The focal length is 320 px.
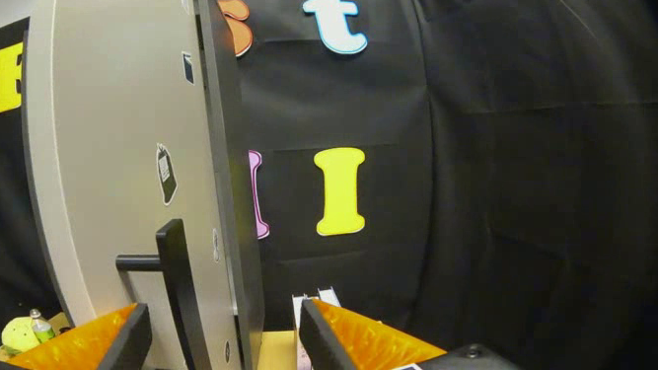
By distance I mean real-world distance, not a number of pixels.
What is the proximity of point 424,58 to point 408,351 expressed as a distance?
3.945 feet

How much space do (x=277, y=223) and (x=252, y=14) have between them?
817 mm

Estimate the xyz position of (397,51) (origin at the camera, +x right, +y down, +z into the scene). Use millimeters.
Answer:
(277, -531, 1067)

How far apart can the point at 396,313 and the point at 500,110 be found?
0.878m

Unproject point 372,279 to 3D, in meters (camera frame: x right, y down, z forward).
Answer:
(0.171, 0.379, 1.109)

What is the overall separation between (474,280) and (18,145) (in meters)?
1.670

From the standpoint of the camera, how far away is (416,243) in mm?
1130

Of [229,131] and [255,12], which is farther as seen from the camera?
[255,12]

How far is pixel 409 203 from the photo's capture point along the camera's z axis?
1.109 metres

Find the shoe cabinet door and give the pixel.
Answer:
(119, 177)

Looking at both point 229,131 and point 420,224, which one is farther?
point 420,224

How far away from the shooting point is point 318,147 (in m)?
1.027

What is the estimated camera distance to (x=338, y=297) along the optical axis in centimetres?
109.0

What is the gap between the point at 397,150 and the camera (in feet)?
3.560

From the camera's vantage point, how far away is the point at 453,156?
1059 mm

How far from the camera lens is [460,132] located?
3.351 feet

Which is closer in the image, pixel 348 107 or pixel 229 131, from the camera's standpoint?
pixel 229 131

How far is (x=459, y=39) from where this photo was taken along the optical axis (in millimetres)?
938
